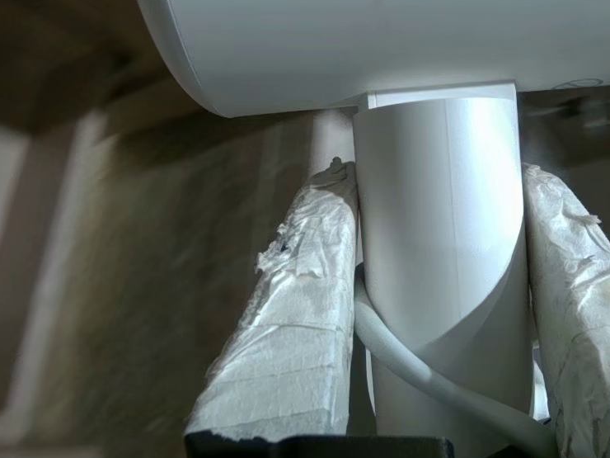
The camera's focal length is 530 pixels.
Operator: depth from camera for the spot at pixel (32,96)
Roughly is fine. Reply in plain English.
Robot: Around 65 cm.
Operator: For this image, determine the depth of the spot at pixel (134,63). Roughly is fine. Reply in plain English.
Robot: Maybe 57 cm.
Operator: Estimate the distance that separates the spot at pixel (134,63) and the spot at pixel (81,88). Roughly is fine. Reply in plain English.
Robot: Roughly 9 cm.
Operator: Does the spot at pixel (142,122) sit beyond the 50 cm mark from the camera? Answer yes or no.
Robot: Yes.
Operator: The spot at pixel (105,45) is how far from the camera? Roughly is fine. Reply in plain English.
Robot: The camera is 54 cm from the spot at pixel (105,45).
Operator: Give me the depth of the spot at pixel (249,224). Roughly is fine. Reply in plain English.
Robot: 55 cm, roughly.
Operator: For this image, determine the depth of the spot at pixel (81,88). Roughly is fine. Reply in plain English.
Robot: 62 cm or so.
